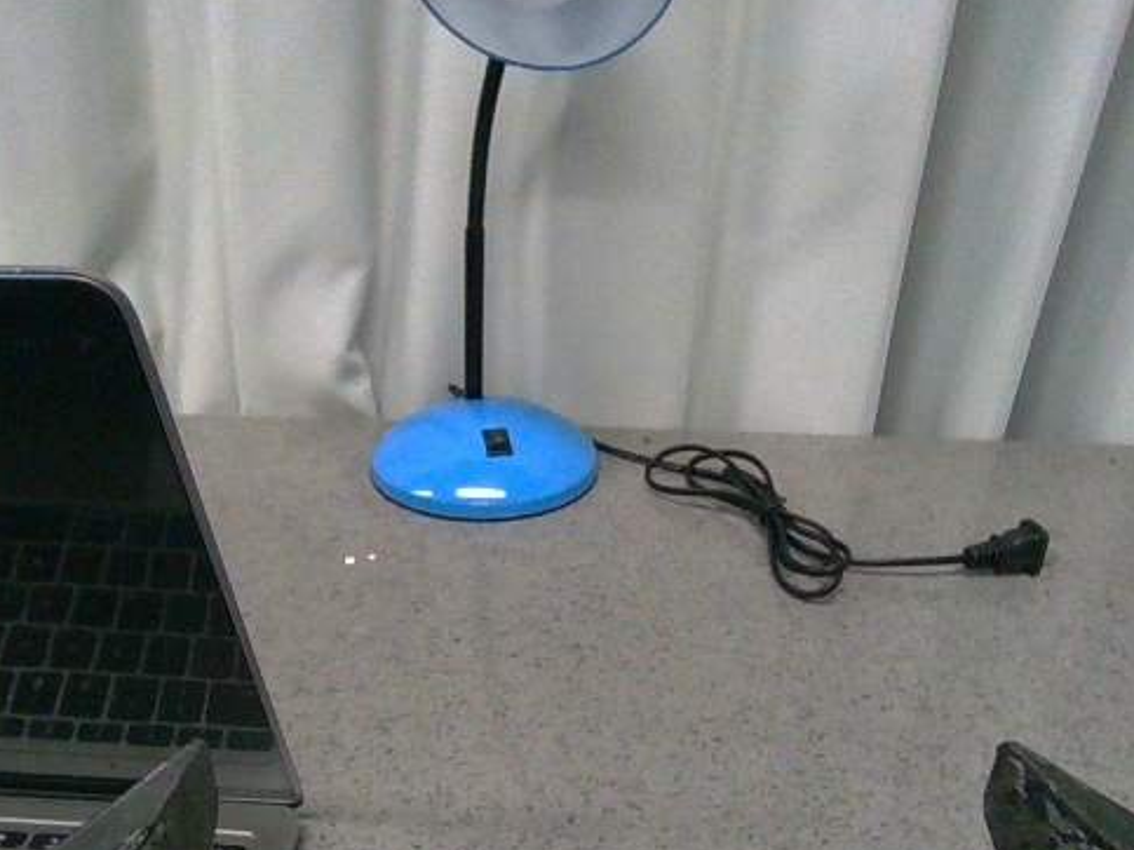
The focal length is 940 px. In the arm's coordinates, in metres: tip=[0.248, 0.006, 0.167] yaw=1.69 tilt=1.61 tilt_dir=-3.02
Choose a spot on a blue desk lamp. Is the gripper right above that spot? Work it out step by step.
Blue desk lamp: at (484, 456)
Spot straight below the gripper: below the image
Error right in the image ≈ -0.023 m
Error up in the image ≈ 0.427 m
Image right, in the arm's axes = (cos(yaw), sin(yaw)) = (cos(1.69), sin(1.69)) = (-0.119, 0.993)
Image up, in the arm's axes = (-sin(yaw), cos(yaw)) = (-0.993, -0.119)
Move = error right × image right + error up × image up = -0.023 × (-0.119, 0.993) + 0.427 × (-0.993, -0.119) = (-0.421, -0.074) m
New position = tip + move = (0.248, 0.006) + (-0.421, -0.074) = (-0.173, -0.068) m
Distance to move = √((-0.421)² + (-0.074)²) = 0.427 m
Lined up (within 0.02 m)? 0.427 ≥ 0.02, so no
